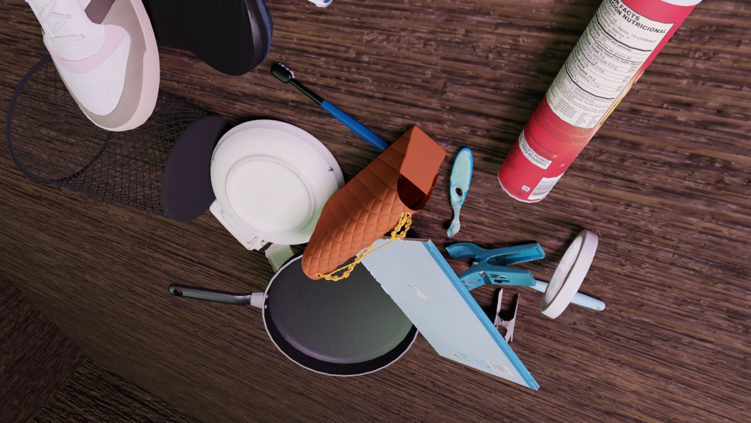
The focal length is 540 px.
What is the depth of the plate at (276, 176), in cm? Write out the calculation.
Opposite edges: (211, 182), (344, 182)
True span across the view ~ 16.9 cm
Span in the image = 344 - 211 = 133 px
Depth = focal length * true span / span in the image = 540 * 16.9 / 133 = 68.6 cm
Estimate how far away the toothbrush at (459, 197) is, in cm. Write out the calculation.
Opposite edges: (467, 147), (448, 237)
True span across the view ~ 9.9 cm
Span in the image = sqrt((467 - 448)**2 + (237 - 147)**2) = 92 px
Depth = focal length * true span / span in the image = 540 * 9.9 / 92 = 58.1 cm
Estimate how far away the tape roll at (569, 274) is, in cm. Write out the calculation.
Opposite edges: (592, 231), (547, 316)
True span across the view ~ 9.4 cm
Span in the image = sqrt((592 - 547)**2 + (316 - 231)**2) = 96 px
Depth = focal length * true span / span in the image = 540 * 9.4 / 96 = 52.9 cm
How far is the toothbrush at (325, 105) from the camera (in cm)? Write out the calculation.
Opposite edges: (271, 65), (384, 150)
True span across the view ~ 15.4 cm
Span in the image = sqrt((384 - 271)**2 + (150 - 65)**2) = 141 px
Depth = focal length * true span / span in the image = 540 * 15.4 / 141 = 59.0 cm
